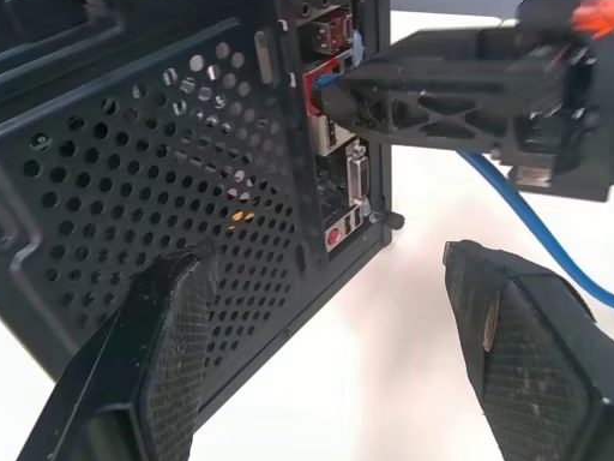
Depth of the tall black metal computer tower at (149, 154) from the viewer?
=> approx. 6 inches
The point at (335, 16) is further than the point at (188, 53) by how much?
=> approx. 2 inches
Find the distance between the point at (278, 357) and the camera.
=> approx. 10 inches
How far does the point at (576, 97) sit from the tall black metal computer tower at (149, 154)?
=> approx. 5 inches
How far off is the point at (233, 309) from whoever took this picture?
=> approx. 8 inches
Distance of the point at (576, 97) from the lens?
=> approx. 5 inches
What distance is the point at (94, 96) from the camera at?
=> approx. 5 inches
